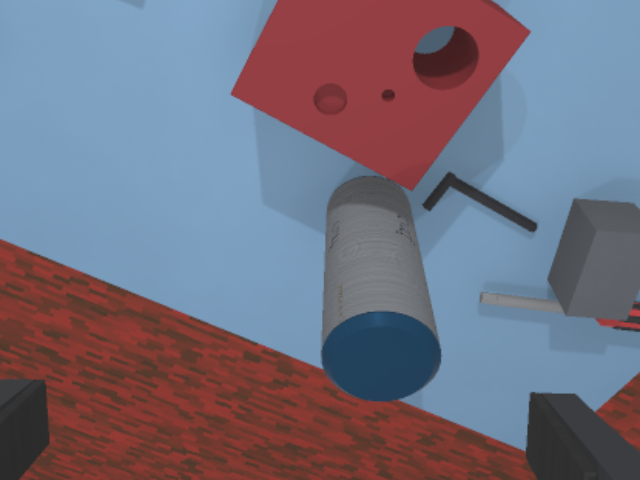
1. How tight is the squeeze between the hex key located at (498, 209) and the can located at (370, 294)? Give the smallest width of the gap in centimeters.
0.7
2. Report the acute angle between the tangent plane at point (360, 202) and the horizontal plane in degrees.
90
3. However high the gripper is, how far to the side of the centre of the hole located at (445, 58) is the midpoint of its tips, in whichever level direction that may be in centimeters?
6.6
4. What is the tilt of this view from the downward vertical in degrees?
34
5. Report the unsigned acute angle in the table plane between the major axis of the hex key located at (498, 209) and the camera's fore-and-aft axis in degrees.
62
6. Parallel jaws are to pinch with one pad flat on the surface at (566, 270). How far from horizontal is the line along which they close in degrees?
0
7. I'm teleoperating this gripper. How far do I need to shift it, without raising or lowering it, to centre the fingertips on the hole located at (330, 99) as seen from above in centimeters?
1.2
